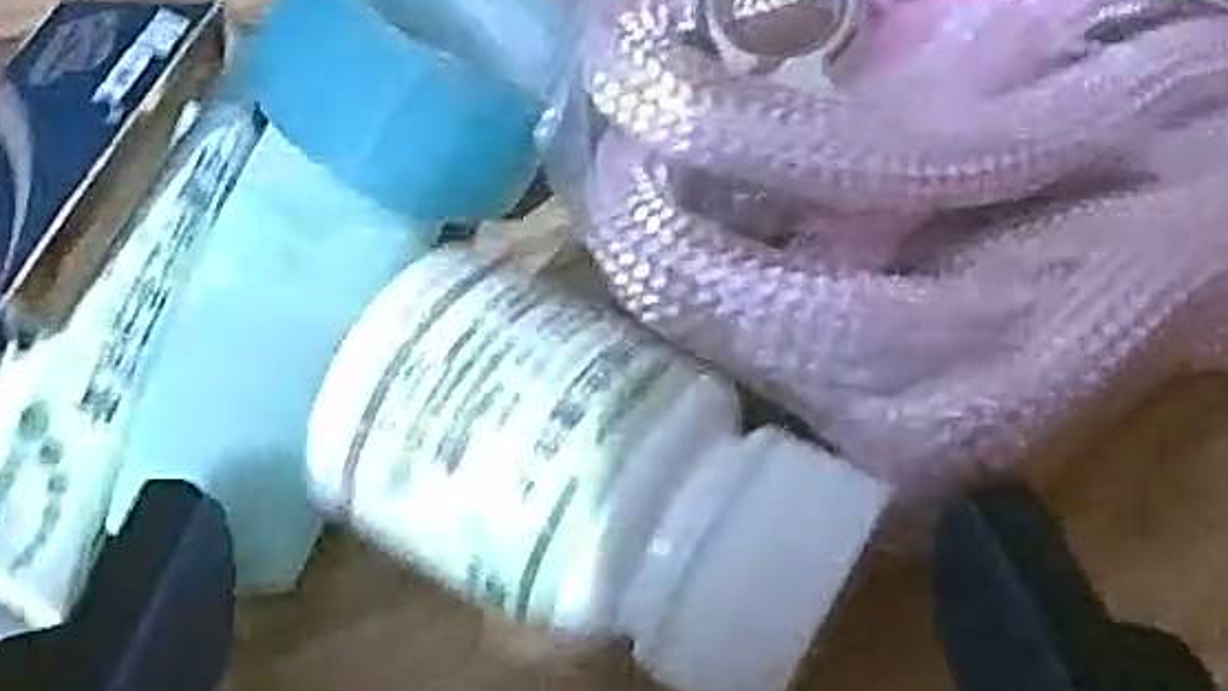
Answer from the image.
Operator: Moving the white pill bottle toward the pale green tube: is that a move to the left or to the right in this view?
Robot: left
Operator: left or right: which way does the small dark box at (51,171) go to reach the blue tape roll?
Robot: right
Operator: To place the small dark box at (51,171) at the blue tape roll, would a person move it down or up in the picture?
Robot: up
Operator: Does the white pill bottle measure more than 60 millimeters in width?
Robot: no
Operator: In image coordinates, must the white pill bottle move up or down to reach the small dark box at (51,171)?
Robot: up
